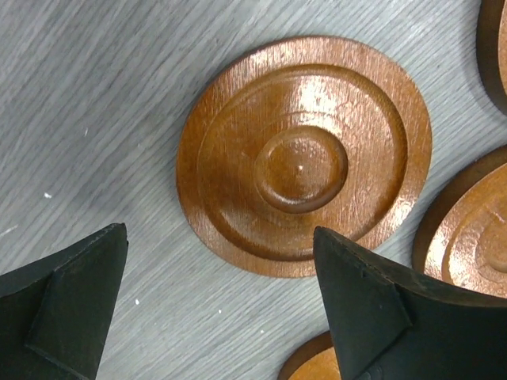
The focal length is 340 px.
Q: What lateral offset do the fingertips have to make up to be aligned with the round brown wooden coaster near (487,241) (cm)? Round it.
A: right by 14
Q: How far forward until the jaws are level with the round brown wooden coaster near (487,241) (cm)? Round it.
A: 1
